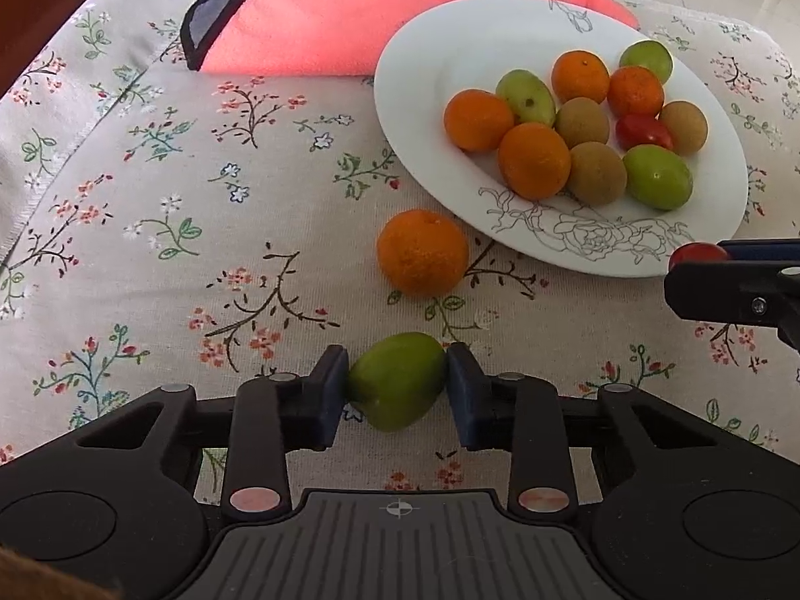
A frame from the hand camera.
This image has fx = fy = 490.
Which way the white plate at pixel (460, 44) moves to reach the pink cloth at pixel (314, 17), left or right in the image: left.
To get to the spot where the green fruit at pixel (398, 378) is, the orange at pixel (424, 253) should go, by the camera's axes, 0.9 cm left, 3.4 cm down and 3.7 cm back.
Compared with the white plate at pixel (460, 44), the orange at pixel (424, 253) is, in distance from the camera, closer.
Vertical direction in the photo, the orange at pixel (424, 253) to the white plate at pixel (460, 44): up.
the depth move for the pink cloth at pixel (314, 17) to reach the green fruit at pixel (398, 378), relative to the camera, is closer
In this shot, the vertical image direction of the pink cloth at pixel (314, 17) with respect to the orange at pixel (424, 253) is up.
